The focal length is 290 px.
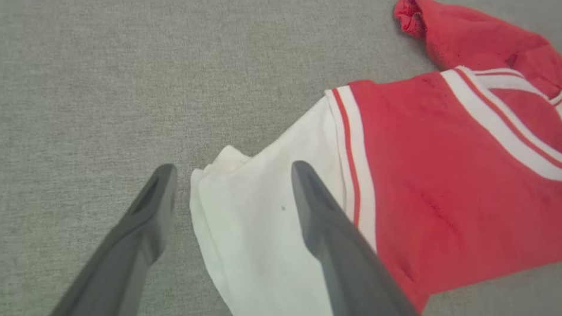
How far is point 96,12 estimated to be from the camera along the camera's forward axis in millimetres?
189

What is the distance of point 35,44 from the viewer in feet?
0.555

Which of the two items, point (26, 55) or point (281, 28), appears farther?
point (281, 28)

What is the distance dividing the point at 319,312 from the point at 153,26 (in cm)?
21.2

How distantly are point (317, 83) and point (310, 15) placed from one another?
67 millimetres

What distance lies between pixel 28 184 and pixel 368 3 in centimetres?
28.9

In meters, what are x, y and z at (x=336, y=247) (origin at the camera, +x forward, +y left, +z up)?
(0.074, -0.014, -0.022)

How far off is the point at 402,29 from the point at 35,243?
298 mm

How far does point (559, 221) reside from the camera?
19.7 cm

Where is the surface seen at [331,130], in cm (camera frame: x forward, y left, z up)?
(19.1, -3.2, 1.8)

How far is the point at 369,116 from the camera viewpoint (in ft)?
0.647

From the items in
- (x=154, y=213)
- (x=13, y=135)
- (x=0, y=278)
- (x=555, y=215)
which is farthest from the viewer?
(x=555, y=215)

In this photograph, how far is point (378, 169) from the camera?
185 mm

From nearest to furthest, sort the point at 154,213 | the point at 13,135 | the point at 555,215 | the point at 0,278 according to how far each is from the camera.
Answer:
1. the point at 154,213
2. the point at 0,278
3. the point at 13,135
4. the point at 555,215

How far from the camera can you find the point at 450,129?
0.198 metres

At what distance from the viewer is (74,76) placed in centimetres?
16.8

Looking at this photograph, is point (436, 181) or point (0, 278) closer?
point (0, 278)

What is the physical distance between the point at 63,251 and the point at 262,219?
4.17 inches

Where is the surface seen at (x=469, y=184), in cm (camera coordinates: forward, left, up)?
(18.9, -11.5, -1.6)

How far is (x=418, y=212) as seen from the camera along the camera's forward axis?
7.08 inches

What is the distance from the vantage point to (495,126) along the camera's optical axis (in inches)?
7.74

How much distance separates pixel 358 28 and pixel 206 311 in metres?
0.234

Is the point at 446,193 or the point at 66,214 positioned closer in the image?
the point at 66,214
